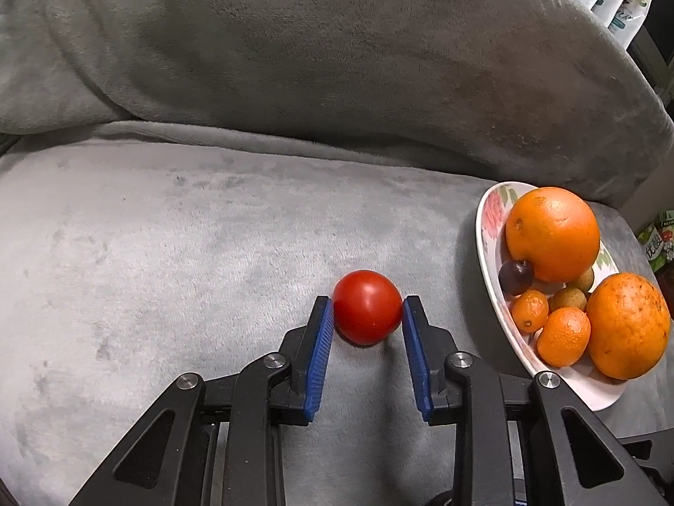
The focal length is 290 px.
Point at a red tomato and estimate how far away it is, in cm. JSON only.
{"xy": [367, 303], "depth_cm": 11.5}
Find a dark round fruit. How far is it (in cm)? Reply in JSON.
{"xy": [515, 277], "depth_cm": 15.6}
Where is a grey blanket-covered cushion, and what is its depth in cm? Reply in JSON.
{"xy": [409, 37], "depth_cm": 14.4}
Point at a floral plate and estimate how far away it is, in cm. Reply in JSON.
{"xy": [590, 385], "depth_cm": 12.6}
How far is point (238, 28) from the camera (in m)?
0.124
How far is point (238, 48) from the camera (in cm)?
13.5
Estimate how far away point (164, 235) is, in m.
0.126
